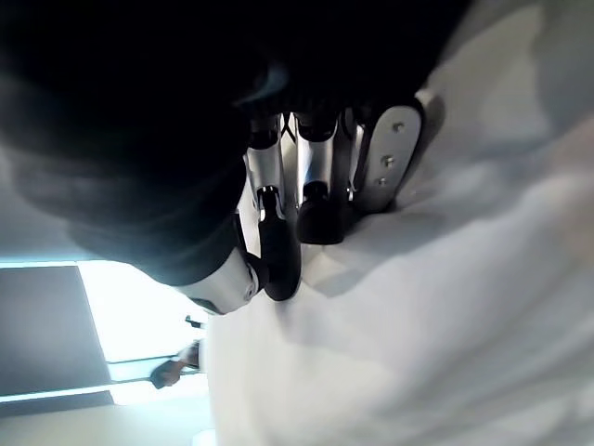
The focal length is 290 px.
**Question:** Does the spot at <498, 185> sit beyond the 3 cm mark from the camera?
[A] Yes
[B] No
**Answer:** A

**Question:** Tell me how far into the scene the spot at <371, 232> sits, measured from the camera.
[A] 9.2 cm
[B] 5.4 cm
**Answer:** A

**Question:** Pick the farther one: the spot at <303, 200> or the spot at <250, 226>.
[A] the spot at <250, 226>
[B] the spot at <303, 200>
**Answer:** A

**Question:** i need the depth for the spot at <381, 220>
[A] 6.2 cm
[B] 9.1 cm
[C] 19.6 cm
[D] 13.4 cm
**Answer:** B

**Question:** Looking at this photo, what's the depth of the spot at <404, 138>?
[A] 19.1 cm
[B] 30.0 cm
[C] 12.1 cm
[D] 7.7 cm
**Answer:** D

